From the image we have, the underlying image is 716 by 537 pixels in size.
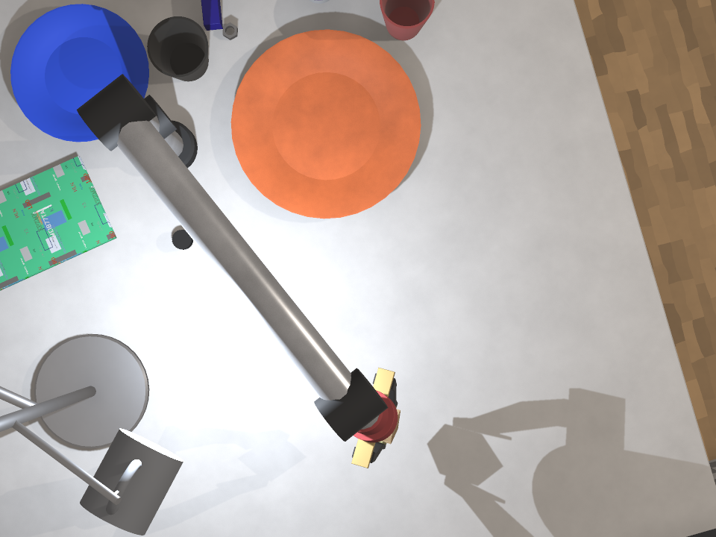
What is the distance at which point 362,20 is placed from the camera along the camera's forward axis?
57.64 inches

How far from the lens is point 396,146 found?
1.447 meters

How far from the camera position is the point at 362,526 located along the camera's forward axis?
1.447 m

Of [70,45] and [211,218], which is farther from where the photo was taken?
[70,45]

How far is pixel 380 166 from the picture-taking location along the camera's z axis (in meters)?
1.449

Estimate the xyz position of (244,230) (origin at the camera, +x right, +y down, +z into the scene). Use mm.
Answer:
(-155, -52, 1457)

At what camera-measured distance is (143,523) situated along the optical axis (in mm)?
1113

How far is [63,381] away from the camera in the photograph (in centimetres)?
143.8

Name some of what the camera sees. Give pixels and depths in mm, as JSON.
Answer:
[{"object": "cap", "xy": [182, 239], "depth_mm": 1440}, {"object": "nut", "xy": [232, 36], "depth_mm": 1453}]

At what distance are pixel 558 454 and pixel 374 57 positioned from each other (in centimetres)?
59.5

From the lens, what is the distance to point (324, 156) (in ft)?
4.775

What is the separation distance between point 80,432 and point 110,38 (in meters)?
0.536

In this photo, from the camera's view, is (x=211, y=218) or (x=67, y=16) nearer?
(x=211, y=218)

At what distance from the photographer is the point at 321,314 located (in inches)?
57.25

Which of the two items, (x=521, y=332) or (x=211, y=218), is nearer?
(x=211, y=218)

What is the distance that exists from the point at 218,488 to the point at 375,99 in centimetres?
57.0

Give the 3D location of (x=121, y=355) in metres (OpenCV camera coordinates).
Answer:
(-0.318, 0.117, 1.439)

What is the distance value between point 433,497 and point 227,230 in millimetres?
574
